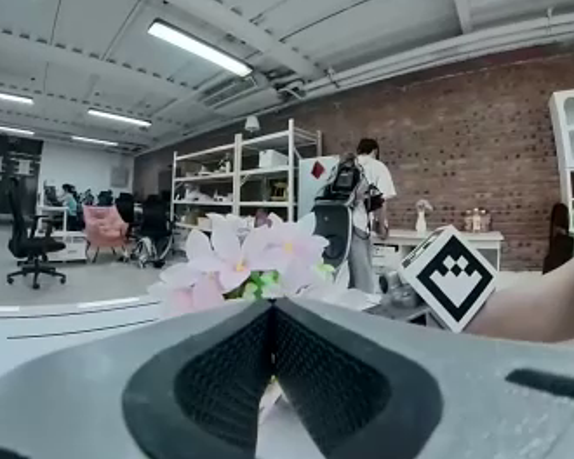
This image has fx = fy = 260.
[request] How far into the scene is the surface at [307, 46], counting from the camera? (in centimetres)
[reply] From the lens, the surface at [307, 46] is about 267 cm away.
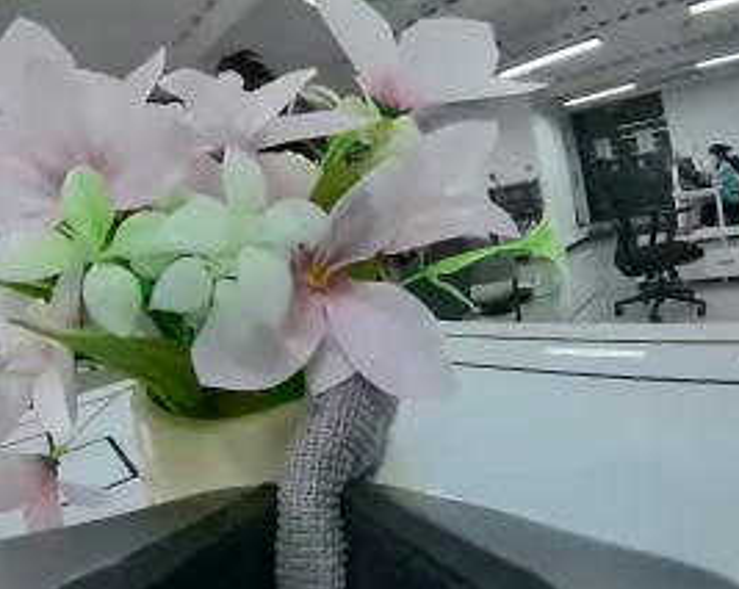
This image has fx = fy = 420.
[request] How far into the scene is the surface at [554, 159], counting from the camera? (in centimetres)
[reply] From the lens, the surface at [554, 159] is about 506 cm away.
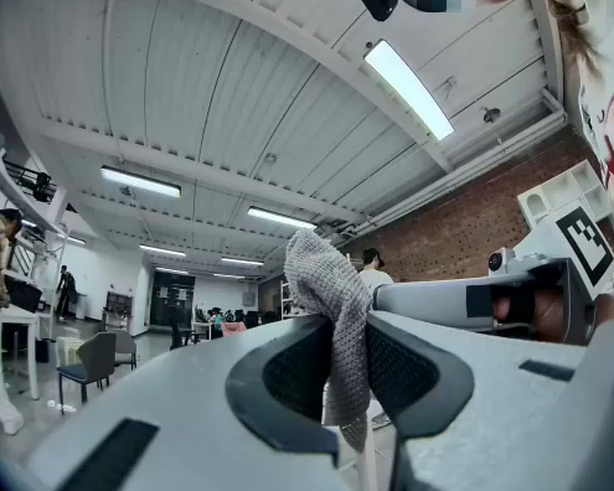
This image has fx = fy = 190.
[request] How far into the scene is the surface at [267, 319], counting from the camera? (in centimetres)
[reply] From the lens, the surface at [267, 319] is about 520 cm away.
